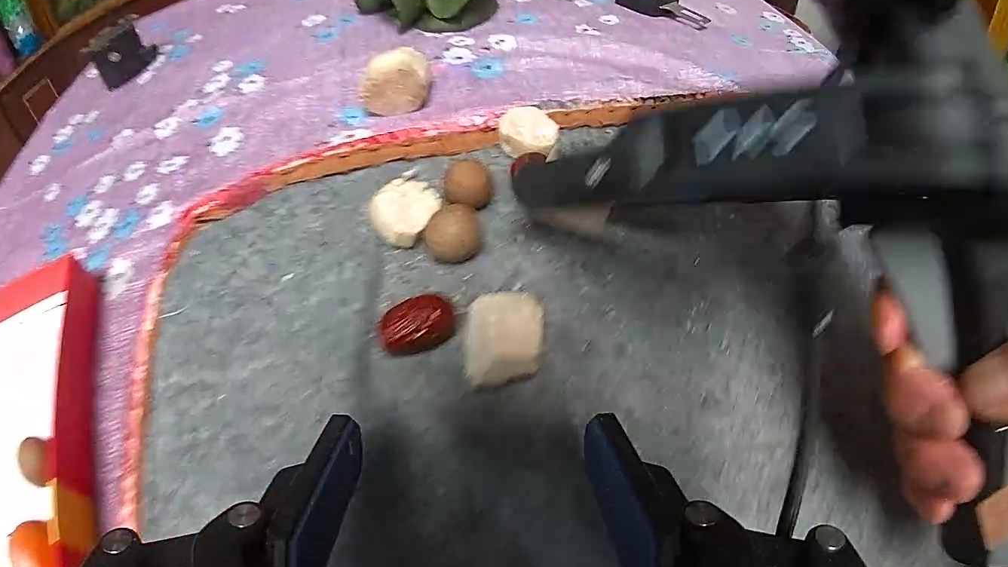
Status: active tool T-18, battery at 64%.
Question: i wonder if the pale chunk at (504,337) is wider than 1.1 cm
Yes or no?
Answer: Yes.

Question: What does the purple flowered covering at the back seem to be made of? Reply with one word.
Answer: Fabric

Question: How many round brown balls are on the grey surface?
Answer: Two brown balls

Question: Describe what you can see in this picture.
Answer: Pale chunks, round brown balls and wrinkled dark red fruits like dates lie on a grey surface by a flowery purple cloth, with a dark gripper-like tool and a hand at the right and your own jaws at the bottom.

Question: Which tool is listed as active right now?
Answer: The active tool is T-18.

